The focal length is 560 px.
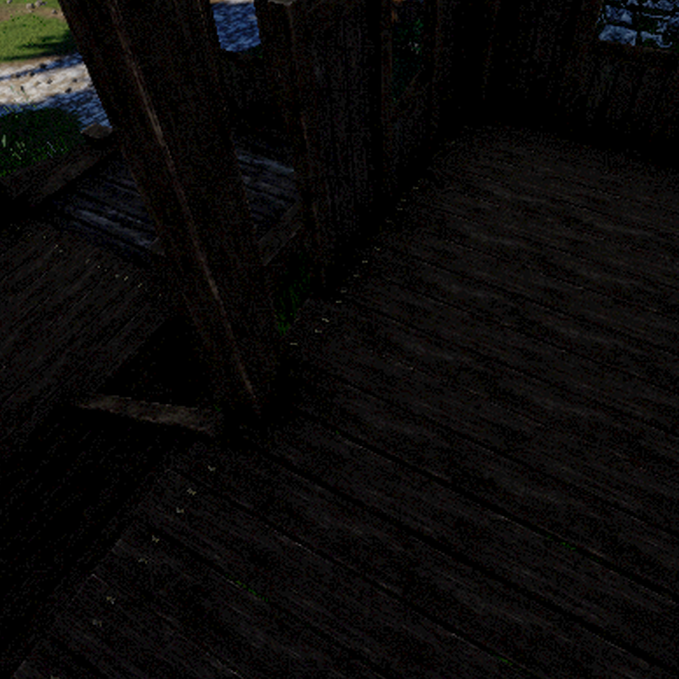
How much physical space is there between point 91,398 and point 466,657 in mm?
3565

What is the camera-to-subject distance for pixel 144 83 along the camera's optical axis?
176 centimetres

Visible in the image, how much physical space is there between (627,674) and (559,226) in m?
3.15

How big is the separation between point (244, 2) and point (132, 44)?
78.0 feet

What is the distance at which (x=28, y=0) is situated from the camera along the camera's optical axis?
22305 mm

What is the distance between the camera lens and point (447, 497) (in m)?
3.40

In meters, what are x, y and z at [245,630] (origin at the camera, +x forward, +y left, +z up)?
(3.14, 0.44, -1.43)

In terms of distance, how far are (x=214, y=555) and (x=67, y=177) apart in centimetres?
571

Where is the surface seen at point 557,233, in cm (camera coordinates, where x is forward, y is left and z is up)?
(454, -187, 91)

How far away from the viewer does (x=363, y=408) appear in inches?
149

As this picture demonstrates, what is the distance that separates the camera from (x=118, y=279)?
6128mm

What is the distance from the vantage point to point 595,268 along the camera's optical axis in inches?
169

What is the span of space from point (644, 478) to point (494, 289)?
5.38 ft

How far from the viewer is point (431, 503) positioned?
3.40m

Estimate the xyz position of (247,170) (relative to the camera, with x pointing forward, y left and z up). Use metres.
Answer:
(7.22, 1.17, 2.23)

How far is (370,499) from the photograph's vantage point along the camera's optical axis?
344cm

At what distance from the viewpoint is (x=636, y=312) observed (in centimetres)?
402
